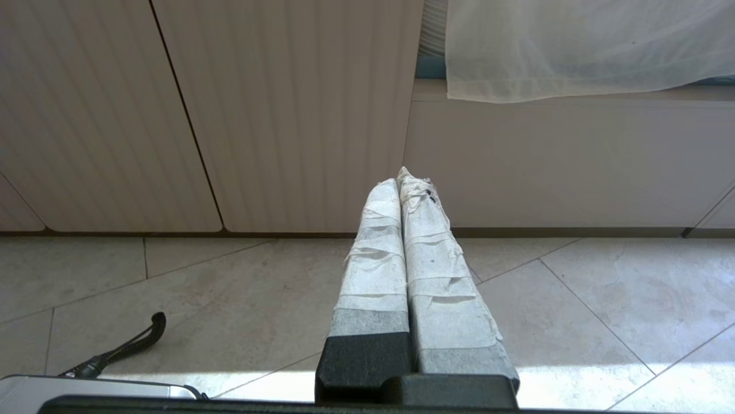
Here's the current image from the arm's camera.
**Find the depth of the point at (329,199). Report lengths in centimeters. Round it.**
about 86 centimeters

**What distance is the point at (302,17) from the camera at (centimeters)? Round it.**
about 58 centimeters

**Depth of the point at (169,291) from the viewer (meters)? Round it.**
about 0.85 meters

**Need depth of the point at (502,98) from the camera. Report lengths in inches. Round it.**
about 28 inches

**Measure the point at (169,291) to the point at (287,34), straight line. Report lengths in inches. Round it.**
about 25 inches

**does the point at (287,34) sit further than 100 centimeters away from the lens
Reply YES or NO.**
NO

